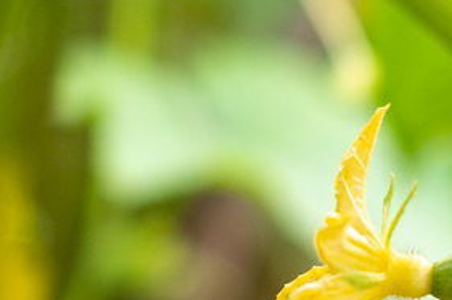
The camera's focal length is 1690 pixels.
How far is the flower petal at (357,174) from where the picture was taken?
306 millimeters.
